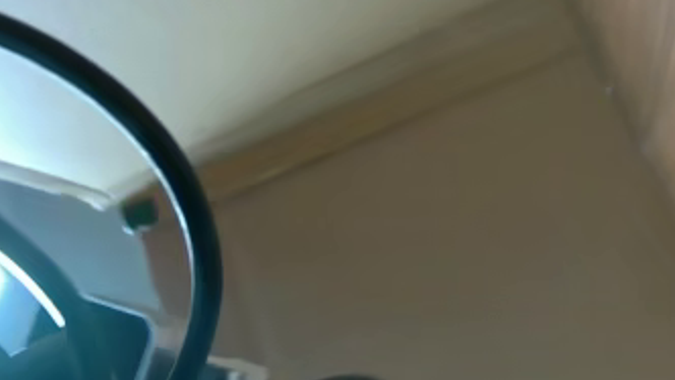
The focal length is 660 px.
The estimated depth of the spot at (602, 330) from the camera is 79.1 centimetres.
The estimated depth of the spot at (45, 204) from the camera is 104.4 centimetres.
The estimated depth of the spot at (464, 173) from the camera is 87.9 centimetres.
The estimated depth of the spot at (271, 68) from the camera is 87.7 centimetres.
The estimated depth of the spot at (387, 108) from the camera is 93.3 centimetres.
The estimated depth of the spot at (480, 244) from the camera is 85.9 centimetres.
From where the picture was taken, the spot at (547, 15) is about 85.0 centimetres away.
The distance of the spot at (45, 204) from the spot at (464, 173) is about 62.8 centimetres.
